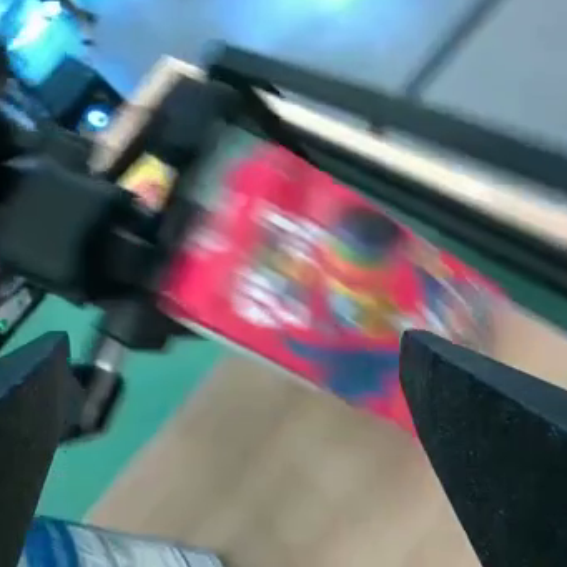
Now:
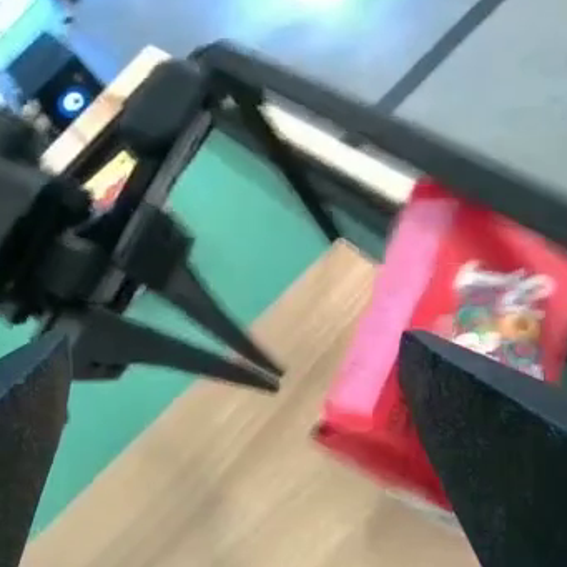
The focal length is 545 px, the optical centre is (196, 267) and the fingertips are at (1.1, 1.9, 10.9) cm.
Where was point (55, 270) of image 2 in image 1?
[116, 261]
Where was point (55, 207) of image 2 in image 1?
[112, 209]
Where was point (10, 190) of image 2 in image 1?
[86, 197]
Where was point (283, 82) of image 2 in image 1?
[298, 80]
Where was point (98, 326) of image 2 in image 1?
[150, 306]
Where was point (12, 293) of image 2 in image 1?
[80, 283]
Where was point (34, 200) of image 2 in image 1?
[104, 205]
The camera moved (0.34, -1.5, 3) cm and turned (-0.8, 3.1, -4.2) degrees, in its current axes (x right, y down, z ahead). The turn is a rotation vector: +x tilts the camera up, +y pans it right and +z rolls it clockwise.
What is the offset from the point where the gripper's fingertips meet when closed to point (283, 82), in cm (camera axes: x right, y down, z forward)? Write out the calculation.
In image 1: (298, 80)
Lens distortion: small
With the camera's turn undone = (298, 80) rotated by (0.8, -3.1, 4.2) degrees = (282, 80)
Shift in y = 80 - 82 = -2 px, too small to triangulate
Estimated depth ~ 18.3 cm
Right of the camera = (x - centre x) * depth / focal length = (283 - 196) * 18.3 / 545 = 2.9 cm
Down from the camera = (y - centre y) * depth / focal length = (82 - 267) * 18.3 / 545 = -6.2 cm
Offset = (right, down, depth) - fingertips = (2.9, -6.2, 18.3) - (1.1, 1.9, 10.9) = (1.8, -8.1, 7.4) cm
Would closing now pinch that exact spot? no
